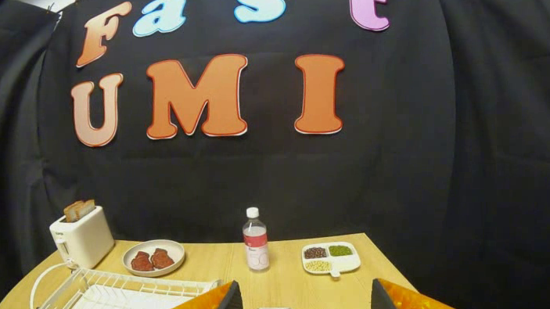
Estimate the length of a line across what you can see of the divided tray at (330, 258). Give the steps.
Actual size ≈ 15.8 cm
Edges: (301, 260), (361, 260)
Size in pixels = 361 - 301 = 60 px
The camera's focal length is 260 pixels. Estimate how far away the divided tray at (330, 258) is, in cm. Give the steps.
Depth = focal length · actual size / size in pixels = 260 · 15.8 / 60 = 68.5 cm
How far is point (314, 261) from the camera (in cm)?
64.1
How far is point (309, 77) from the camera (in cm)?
74.2
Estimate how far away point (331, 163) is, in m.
0.827
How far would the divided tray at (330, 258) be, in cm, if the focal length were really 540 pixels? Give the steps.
Depth = focal length · actual size / size in pixels = 540 · 15.8 / 60 = 142.2 cm
